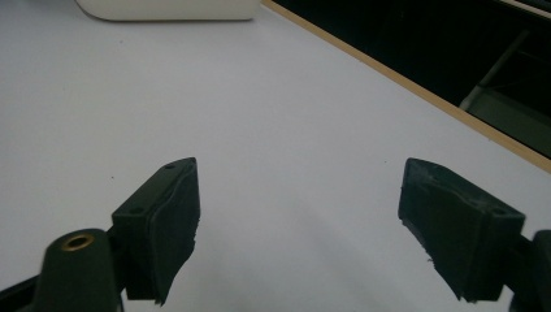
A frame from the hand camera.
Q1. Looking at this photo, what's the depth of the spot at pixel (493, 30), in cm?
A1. 126.5 cm

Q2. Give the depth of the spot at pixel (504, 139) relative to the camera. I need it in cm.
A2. 39.3 cm

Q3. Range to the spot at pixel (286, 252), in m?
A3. 0.166 m

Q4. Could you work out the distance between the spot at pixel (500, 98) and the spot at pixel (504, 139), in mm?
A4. 1285 mm

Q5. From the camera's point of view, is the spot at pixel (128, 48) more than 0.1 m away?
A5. yep

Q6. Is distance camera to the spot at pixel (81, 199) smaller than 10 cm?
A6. nope

